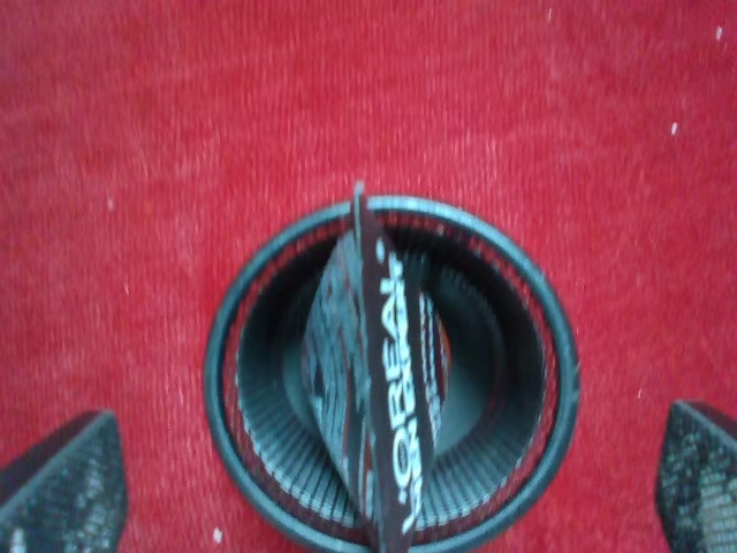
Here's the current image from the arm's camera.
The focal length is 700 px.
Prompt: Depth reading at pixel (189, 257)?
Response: around 26.4 cm

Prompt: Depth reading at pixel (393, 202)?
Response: around 16.6 cm

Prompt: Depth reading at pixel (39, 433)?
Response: around 26.1 cm

